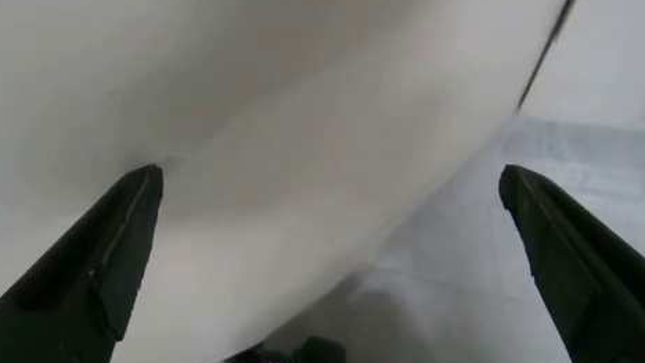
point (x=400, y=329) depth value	66 cm
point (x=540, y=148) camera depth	65 cm
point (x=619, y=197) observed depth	61 cm
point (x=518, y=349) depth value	62 cm
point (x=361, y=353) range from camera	67 cm
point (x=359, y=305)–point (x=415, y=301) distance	8 cm
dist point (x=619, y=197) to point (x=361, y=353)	41 cm
